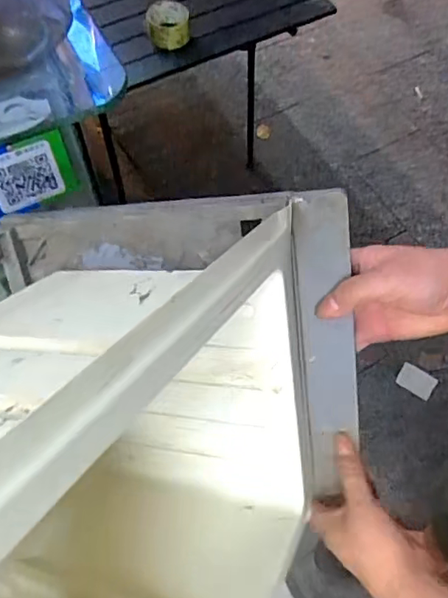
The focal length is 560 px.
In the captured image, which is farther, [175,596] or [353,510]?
[353,510]

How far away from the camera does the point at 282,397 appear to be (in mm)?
449

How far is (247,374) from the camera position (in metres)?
0.454

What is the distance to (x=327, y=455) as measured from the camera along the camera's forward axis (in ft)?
1.740

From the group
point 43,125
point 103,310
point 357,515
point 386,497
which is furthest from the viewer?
point 386,497

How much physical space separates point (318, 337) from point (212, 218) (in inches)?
5.55

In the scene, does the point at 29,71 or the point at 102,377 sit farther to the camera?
the point at 29,71

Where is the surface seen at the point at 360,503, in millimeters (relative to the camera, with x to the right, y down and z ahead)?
(120, 179, 481)

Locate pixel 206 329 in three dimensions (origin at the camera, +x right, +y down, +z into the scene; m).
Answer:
(-0.009, 0.017, 0.298)

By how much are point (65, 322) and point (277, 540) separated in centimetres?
25.9

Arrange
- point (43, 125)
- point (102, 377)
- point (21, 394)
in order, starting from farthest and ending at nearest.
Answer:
point (43, 125) > point (21, 394) > point (102, 377)

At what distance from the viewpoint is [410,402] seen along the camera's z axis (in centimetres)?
139.6

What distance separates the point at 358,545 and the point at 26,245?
38.4 centimetres

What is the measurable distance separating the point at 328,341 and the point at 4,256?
28.5 centimetres

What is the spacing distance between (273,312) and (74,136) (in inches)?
12.38

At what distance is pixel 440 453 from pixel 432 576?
3.401 ft

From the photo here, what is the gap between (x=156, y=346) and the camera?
0.263m

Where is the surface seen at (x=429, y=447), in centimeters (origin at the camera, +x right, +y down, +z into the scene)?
(52.9, 38.1, 139.5)

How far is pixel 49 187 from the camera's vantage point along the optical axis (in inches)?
24.86

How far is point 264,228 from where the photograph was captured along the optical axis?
1.285 ft

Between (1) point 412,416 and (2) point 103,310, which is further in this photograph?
(1) point 412,416

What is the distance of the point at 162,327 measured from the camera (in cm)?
26.8

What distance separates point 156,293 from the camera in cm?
38.3
